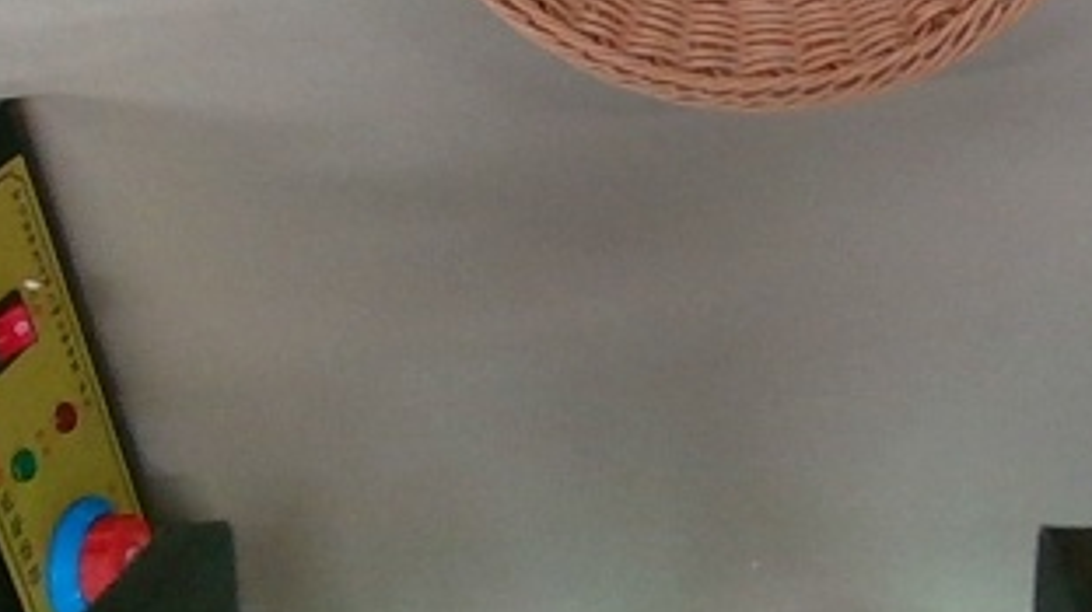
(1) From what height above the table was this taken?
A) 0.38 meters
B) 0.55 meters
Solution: B) 0.55 meters
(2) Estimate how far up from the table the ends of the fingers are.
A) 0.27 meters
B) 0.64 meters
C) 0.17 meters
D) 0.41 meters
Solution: D) 0.41 meters
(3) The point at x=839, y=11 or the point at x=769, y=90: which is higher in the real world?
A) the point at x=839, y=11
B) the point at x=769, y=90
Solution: B) the point at x=769, y=90
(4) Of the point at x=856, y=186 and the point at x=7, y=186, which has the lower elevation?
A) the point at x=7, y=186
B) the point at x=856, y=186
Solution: B) the point at x=856, y=186
